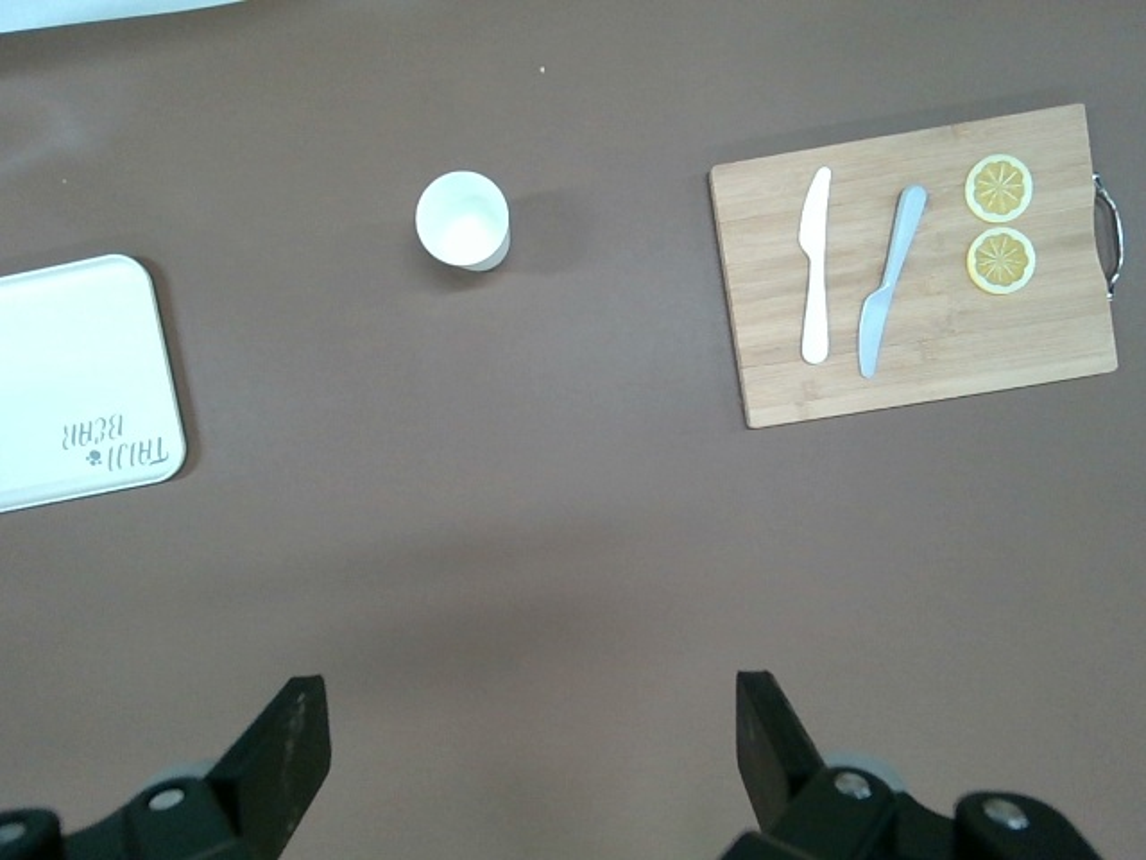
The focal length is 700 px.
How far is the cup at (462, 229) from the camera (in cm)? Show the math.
Physical span ≈ 7.8 cm
Opposite edges: (462, 171), (462, 267)
Apparent span = 267 - 171 = 96 px
Distance from the camera = focal length * physical span / apparent span = 700 * 7.8 / 96 = 56.9 cm
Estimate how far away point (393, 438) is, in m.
0.66
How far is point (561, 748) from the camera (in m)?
0.66
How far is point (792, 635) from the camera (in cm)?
64.5
